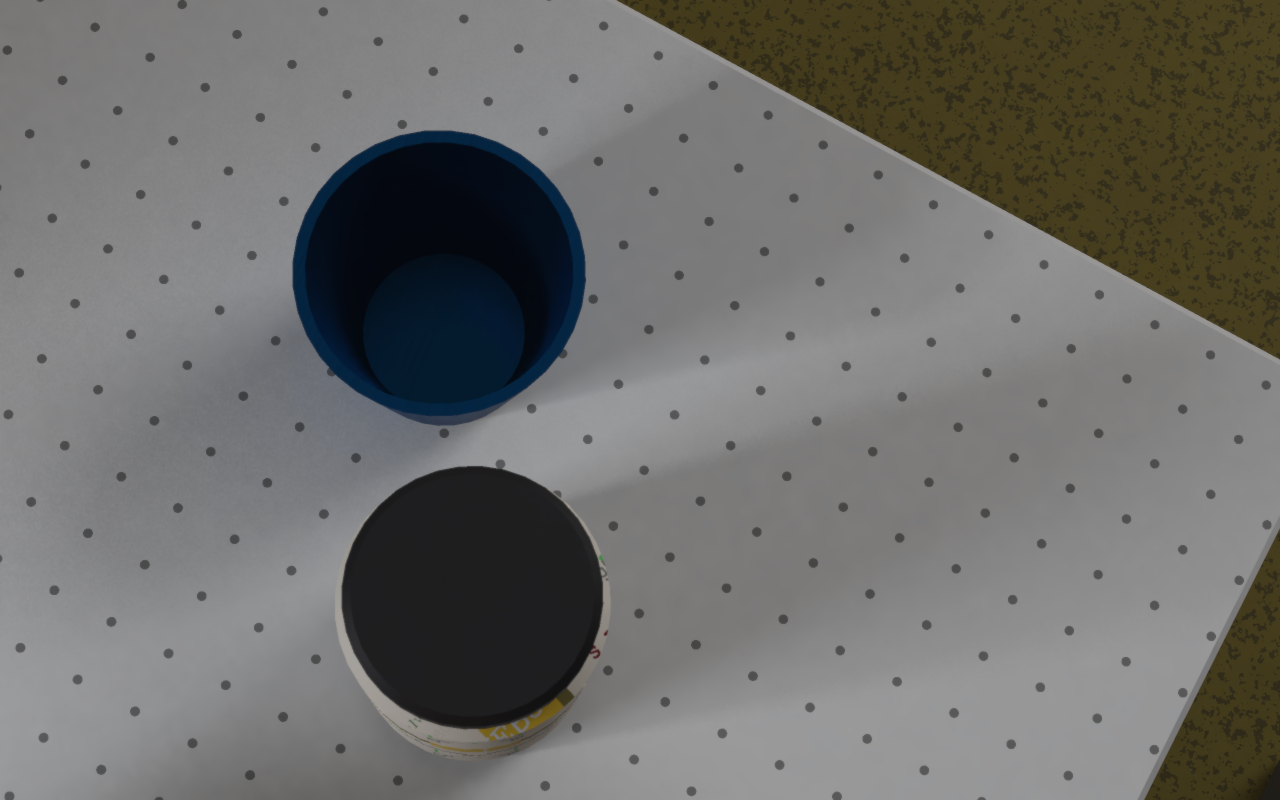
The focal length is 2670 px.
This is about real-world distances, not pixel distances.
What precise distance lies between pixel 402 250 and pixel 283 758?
13.6 cm

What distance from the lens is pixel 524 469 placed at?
0.708 metres

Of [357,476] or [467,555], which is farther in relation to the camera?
[357,476]

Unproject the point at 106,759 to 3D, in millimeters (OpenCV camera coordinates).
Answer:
(-138, 93, 688)

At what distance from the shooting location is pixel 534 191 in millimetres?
645

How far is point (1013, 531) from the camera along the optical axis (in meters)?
0.712

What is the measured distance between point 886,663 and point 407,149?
0.617 feet

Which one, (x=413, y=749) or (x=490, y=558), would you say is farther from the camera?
(x=413, y=749)

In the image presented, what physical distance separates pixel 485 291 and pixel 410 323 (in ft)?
0.071

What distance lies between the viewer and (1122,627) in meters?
0.710

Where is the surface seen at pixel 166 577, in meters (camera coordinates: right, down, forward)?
(-0.124, 0.046, 0.697)

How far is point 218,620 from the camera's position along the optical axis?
696 mm

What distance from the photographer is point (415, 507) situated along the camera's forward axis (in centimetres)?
56.5

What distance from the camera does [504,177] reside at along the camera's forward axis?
65.1cm

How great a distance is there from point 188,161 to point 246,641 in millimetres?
130

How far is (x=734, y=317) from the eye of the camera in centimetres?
71.8
